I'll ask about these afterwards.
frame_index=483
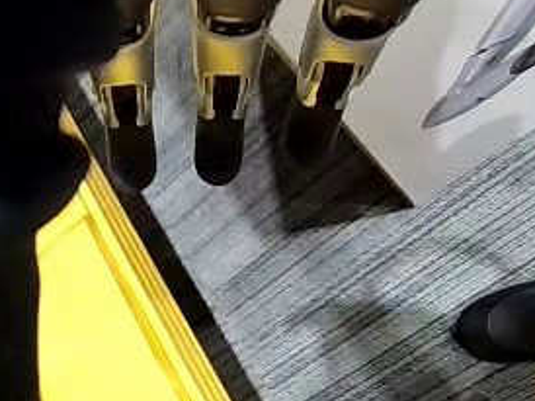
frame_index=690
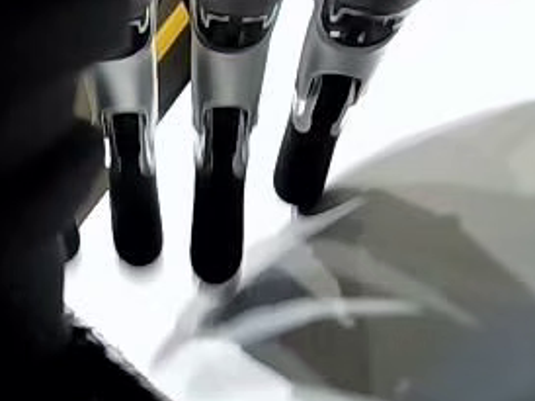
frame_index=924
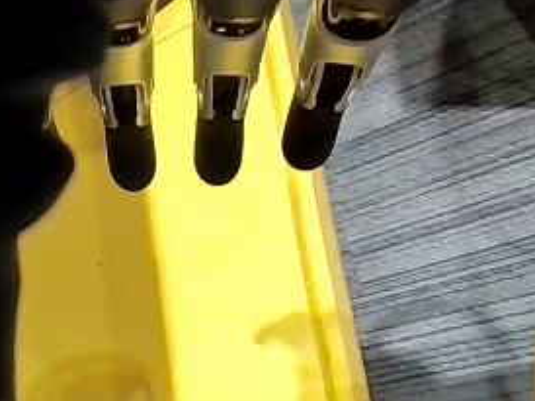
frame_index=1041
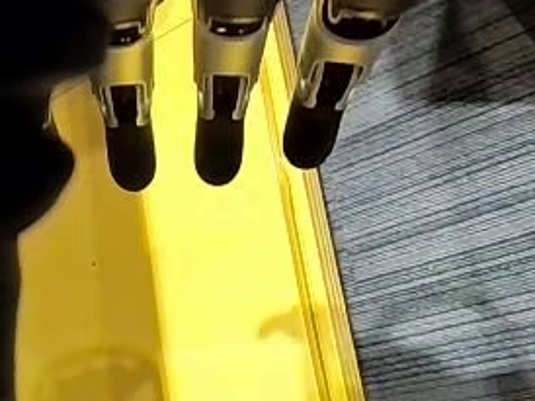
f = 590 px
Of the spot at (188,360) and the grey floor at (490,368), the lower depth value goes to the spot at (188,360).
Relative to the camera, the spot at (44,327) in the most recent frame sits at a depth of 47cm.
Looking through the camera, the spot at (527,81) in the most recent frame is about 60cm away.
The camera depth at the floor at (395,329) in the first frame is 58cm.
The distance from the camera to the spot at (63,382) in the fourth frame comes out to 45cm.
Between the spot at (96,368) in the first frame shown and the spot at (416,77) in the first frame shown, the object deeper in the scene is the spot at (96,368) in the first frame shown.
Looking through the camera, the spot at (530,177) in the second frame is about 12cm away.
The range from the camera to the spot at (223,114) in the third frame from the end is 14cm.
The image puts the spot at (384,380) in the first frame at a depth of 58cm.
